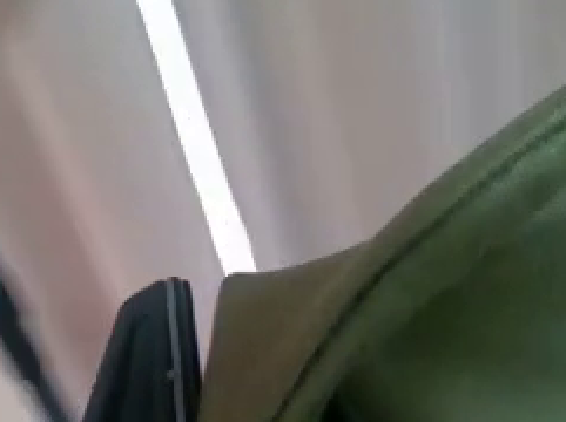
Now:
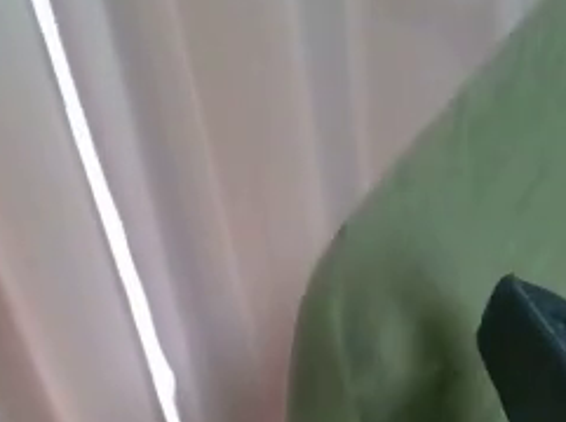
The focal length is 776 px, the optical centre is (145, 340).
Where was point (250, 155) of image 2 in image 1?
[385, 168]
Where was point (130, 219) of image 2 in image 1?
[252, 240]
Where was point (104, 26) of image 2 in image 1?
[227, 43]
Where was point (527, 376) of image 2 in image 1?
on the gripper
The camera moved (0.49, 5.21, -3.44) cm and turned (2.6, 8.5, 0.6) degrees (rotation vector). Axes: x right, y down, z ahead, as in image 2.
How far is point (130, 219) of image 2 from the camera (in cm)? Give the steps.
Same point in image 1: (252, 240)
Lens distortion: small
Without the rotation = (252, 240) rotated by (-2.6, -8.5, -0.6) degrees = (135, 276)
Parallax in y = 276 - 219 = 57 px
Pixels from centre = 276 - 340 = -64 px
Depth = (focal length × move down - pixels from centre × move ahead) / parallax = (776 × 5.21 - (-64) × (-3.44)) / 57 = (4042.96 - 220.16) / 57 = 3822.8 / 57 = 67.1 cm
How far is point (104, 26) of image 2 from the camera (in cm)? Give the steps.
Same point in image 1: (227, 43)
Lens distortion: small
Without the rotation = (227, 43) rotated by (-2.6, -8.5, -0.6) degrees = (108, 84)
Parallax in y = 84 - 26 = 58 px
Pixels from centre = 84 - 340 = -256 px
Depth = (focal length × move down - pixels from centre × move ahead) / parallax = (776 × 5.21 - (-256) × (-3.44)) / 58 = (4042.96 - 880.64) / 58 = 3162.32 / 58 = 54.5 cm
